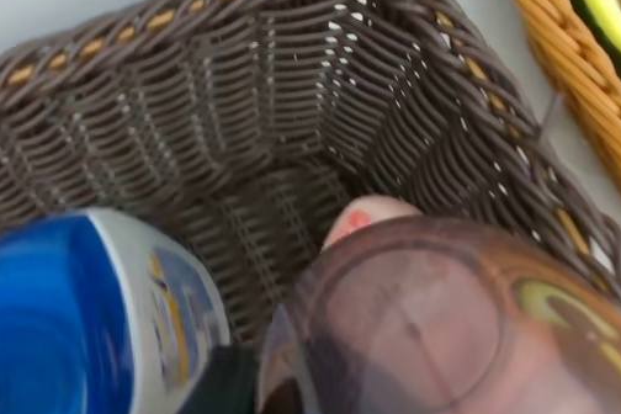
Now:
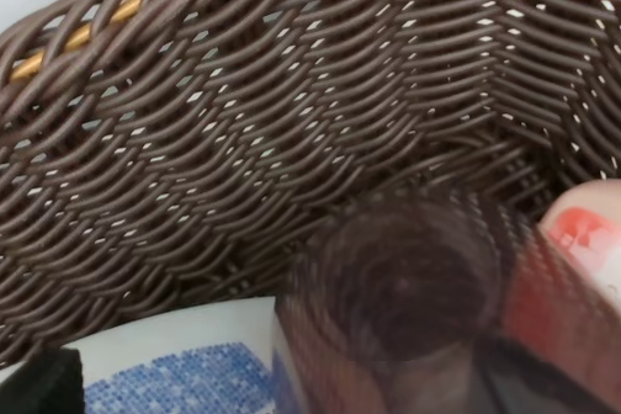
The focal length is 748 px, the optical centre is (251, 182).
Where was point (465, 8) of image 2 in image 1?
[307, 75]
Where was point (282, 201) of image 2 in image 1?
[174, 190]
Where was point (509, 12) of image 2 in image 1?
[333, 82]
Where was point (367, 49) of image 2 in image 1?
[242, 93]
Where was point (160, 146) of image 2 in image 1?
[95, 139]
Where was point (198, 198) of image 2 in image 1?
[115, 181]
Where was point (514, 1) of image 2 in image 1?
[336, 76]
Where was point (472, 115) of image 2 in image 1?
[309, 145]
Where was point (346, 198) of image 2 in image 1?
[219, 195]
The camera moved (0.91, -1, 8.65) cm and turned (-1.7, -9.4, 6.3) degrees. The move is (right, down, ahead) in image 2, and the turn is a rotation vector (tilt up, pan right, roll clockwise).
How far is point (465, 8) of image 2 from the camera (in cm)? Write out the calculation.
Same point in image 1: (307, 75)
Lens distortion: small
Without the rotation = (307, 75) rotated by (1.7, 9.4, -6.3) degrees = (420, 37)
Disparity in x = 420 - 465 = -45 px
Pixels from centre = 420 - 251 = 169 px
Depth = (focal length * move right - pixels from centre * move ahead) / disparity = (748 * 0.91 - 169 * 8.65) / (-45) = (680.68 - 1461.85) / (-45) = -781.17 / (-45) = 17.4 cm
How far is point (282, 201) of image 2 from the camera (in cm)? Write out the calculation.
Same point in image 1: (174, 190)
Lens distortion: small
Without the rotation = (174, 190) rotated by (1.7, 9.4, -6.3) degrees = (297, 169)
Disparity in y = 169 - 201 = -32 px
Pixels from centre = 169 - 182 = -13 px
Depth = (focal length * move down - pixels from centre * move ahead) / disparity = (748 * (-1) - (-13) * 8.65) / (-32) = (-748 - (-112.45)) / (-32) = -635.55 / (-32) = 19.9 cm
